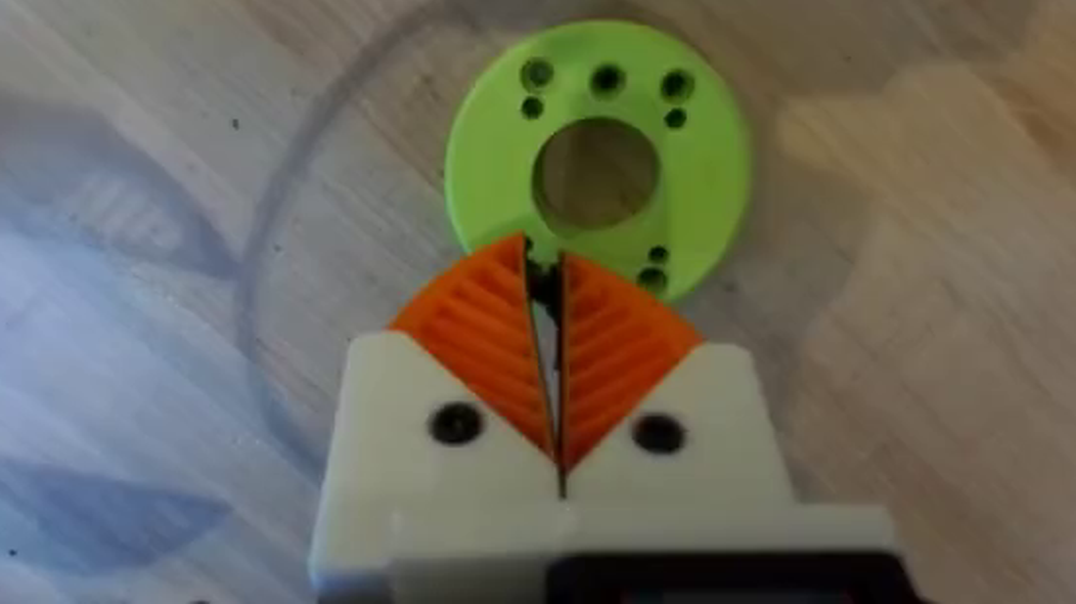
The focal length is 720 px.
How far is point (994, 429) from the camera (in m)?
0.246
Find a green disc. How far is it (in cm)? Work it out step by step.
Pixel: (601, 69)
Opposite edges: (458, 113), (748, 186)
Apparent span = sqrt((748 - 458)**2 + (186 - 113)**2) = 299 px
Actual span ~ 8.5 cm
Depth = focal length * actual span / apparent span = 720 * 8.5 / 299 = 20.5 cm
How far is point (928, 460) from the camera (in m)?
0.251
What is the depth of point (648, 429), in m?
0.144
